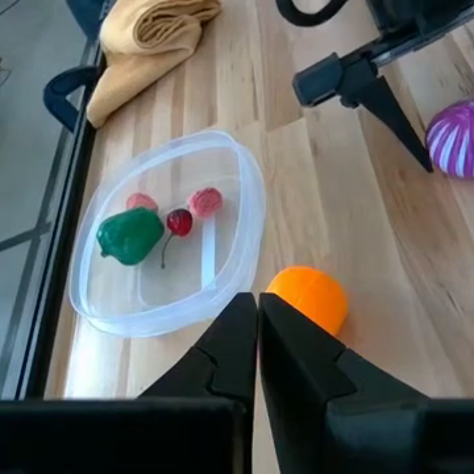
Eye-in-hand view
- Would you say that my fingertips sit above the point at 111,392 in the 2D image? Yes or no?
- Yes.
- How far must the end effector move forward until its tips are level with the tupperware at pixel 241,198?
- The tupperware at pixel 241,198 is 0.257m ahead.
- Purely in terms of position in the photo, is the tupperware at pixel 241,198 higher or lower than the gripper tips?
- The tupperware at pixel 241,198 is higher in the photo.
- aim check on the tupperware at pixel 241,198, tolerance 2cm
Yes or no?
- no
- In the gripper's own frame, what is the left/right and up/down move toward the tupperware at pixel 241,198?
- You'd move 0.003m right and 0.034m down.
